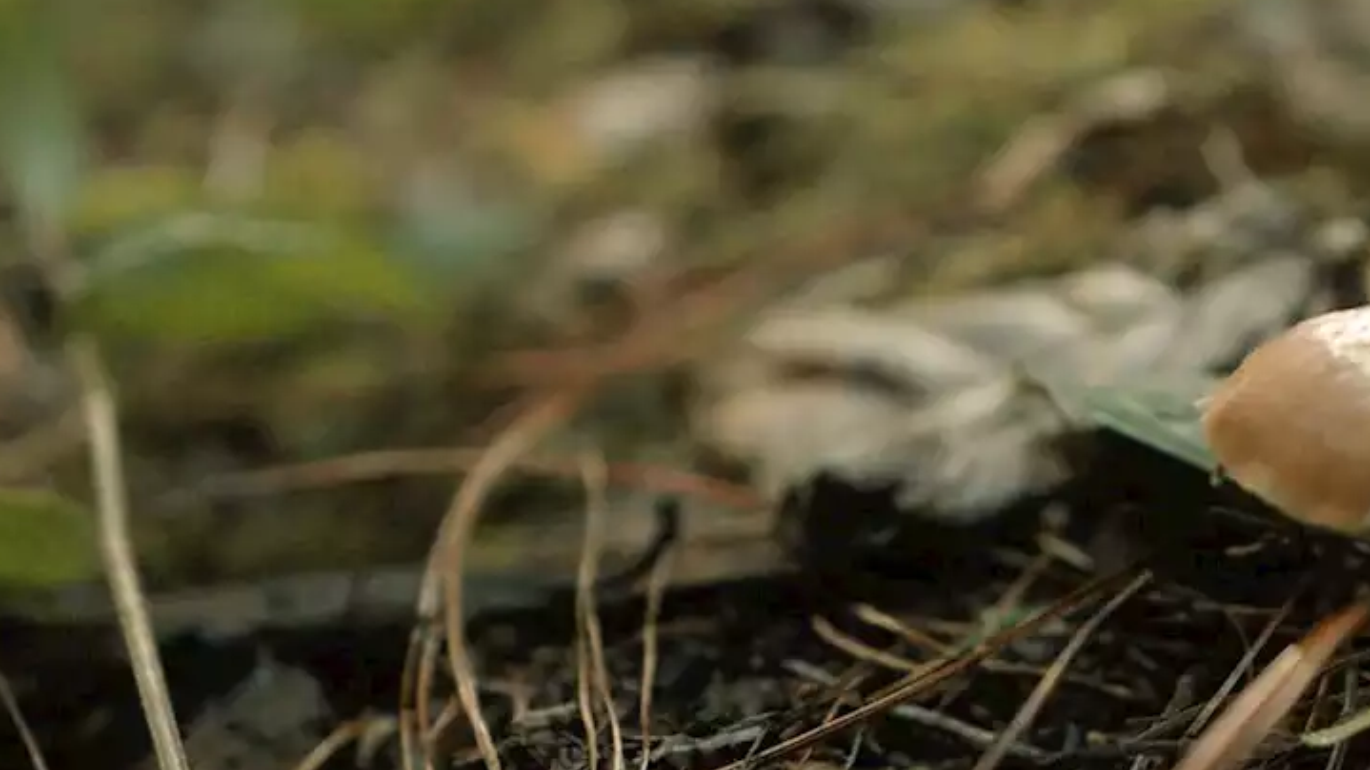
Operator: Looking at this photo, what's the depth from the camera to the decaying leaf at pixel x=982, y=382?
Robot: Roughly 17.7 cm from the viewpoint.
